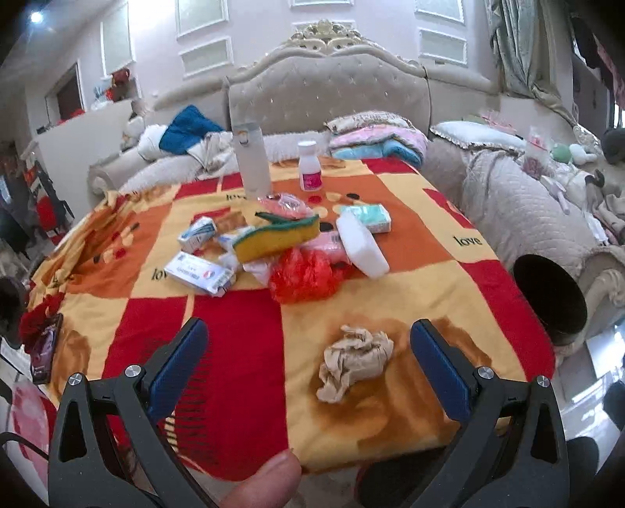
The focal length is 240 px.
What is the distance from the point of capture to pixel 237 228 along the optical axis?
43.1 cm

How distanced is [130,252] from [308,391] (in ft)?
1.47

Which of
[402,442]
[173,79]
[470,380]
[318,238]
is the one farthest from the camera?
[173,79]

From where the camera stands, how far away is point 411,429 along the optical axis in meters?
0.16

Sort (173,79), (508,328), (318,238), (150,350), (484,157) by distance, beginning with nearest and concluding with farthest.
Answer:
(508,328), (150,350), (318,238), (484,157), (173,79)

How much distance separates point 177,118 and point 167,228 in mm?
1570

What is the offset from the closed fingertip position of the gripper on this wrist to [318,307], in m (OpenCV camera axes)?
(0.011, 0.026, 0.147)

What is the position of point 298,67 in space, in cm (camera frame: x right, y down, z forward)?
(-7.1, -127.5, 127.2)

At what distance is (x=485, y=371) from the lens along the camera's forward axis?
0.205ft

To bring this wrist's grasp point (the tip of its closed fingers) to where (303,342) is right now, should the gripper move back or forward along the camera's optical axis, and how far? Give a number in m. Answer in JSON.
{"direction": "forward", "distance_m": 0.112}

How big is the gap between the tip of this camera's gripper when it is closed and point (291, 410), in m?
0.12

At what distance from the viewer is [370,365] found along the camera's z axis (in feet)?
0.61

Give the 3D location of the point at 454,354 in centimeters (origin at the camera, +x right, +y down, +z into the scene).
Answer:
(5.7, 3.9, 7.6)

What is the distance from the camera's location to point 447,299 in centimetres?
25.7

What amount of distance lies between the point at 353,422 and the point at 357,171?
1.821ft

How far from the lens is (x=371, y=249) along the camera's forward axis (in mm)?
272

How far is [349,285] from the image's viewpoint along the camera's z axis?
0.30 metres

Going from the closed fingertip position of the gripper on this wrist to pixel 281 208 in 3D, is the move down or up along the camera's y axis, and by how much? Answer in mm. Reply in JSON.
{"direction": "up", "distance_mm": 111}

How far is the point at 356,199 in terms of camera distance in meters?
0.47

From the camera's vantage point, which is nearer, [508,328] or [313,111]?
[508,328]

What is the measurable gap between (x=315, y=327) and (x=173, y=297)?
0.702ft

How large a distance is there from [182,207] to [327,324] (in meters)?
0.47

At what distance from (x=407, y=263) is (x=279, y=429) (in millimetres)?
259

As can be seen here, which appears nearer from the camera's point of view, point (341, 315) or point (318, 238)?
point (341, 315)

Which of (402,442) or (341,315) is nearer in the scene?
(402,442)

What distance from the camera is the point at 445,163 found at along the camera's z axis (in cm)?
106.4

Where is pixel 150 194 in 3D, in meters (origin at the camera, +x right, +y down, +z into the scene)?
(-0.528, -0.205, 0.658)
